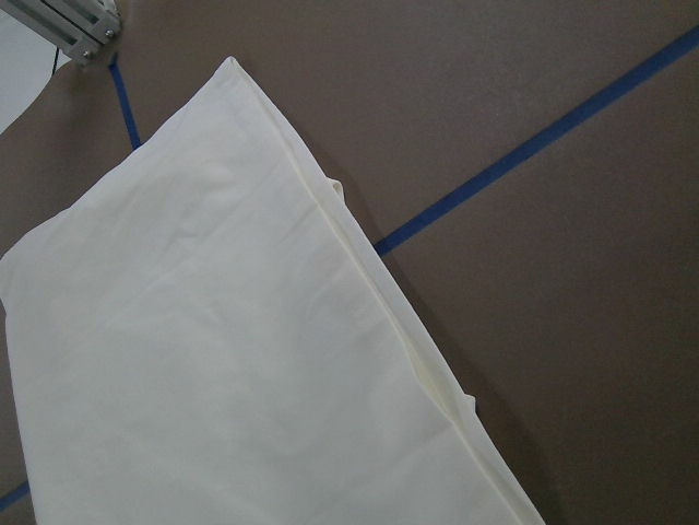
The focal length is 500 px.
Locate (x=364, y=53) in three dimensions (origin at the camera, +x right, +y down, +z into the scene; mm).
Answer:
(10, -153, 372)

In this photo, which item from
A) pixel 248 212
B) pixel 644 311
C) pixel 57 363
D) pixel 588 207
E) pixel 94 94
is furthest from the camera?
pixel 94 94

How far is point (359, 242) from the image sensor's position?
32.5 centimetres

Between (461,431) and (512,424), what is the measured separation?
1.03 inches

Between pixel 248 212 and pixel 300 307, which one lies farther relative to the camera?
pixel 248 212

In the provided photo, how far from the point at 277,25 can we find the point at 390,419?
1.082 ft

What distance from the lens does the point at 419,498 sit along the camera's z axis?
26.3 centimetres

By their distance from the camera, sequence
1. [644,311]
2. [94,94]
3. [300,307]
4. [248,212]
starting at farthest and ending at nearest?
[94,94]
[248,212]
[300,307]
[644,311]

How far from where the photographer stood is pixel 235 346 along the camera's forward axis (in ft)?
1.134

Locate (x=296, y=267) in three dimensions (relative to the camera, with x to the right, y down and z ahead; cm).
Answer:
(-3.7, 0.4, 34.2)

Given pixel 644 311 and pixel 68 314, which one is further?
pixel 68 314

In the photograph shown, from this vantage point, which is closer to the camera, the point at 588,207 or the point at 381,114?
the point at 588,207

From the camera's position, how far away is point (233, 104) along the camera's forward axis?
0.420m

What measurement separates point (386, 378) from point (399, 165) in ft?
0.448

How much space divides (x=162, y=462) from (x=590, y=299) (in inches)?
11.46

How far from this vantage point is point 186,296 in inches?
14.97

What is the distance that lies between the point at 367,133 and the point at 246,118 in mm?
116

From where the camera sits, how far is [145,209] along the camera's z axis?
43.0 cm

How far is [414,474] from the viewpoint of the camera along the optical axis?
267 millimetres

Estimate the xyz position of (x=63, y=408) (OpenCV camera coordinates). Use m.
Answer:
(-0.232, 0.119, 0.407)

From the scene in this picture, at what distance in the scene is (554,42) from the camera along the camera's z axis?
30.6cm

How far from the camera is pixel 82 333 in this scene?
42.1cm

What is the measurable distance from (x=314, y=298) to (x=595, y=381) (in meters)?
0.168
